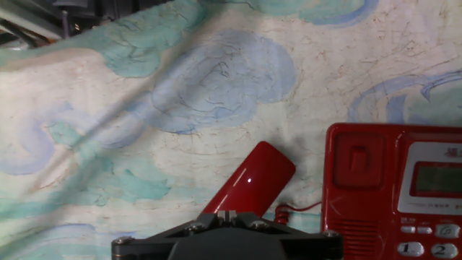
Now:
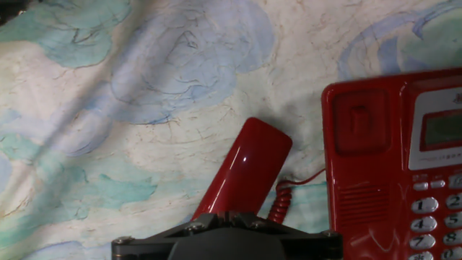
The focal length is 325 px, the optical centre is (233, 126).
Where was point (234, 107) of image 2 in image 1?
[250, 132]
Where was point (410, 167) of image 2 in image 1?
[399, 209]
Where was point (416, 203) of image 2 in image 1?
[403, 245]
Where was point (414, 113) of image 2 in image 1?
[407, 159]
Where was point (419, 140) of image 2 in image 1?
[409, 185]
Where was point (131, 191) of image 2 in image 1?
[148, 189]
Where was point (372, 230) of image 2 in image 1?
out of view
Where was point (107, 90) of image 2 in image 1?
[148, 98]
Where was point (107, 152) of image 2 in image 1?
[136, 151]
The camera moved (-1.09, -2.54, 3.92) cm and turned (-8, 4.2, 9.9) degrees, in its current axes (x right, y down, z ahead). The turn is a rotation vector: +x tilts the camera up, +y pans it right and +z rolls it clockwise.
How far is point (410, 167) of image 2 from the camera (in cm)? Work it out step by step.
Match in image 1: (399, 209)
Lens distortion: small
Corrected for the turn = (399, 209) rotated by (8, -4.2, -9.9) degrees = (375, 134)
Parallax in x = 375 - 410 = -35 px
Pixels from centre = 375 - 233 = 142 px
Depth = (focal length * move right - pixels from centre * move ahead) / parallax = (325 * (-1.09) - 142 * 3.92) / (-35) = (-354.25 - 556.64) / (-35) = -910.89 / (-35) = 26.0 cm
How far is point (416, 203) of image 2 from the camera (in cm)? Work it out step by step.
Match in image 1: (403, 245)
Lens distortion: small
Corrected for the turn = (403, 245) rotated by (8, -4.2, -9.9) degrees = (382, 166)
Parallax in y = 166 - 203 = -37 px
Pixels from centre = 166 - 126 = 40 px
Depth = (focal length * move down - pixels from centre * move ahead) / parallax = (325 * (-2.54) - 40 * 3.92) / (-37) = (-825.5 - 156.8) / (-37) = -982.3 / (-37) = 26.5 cm
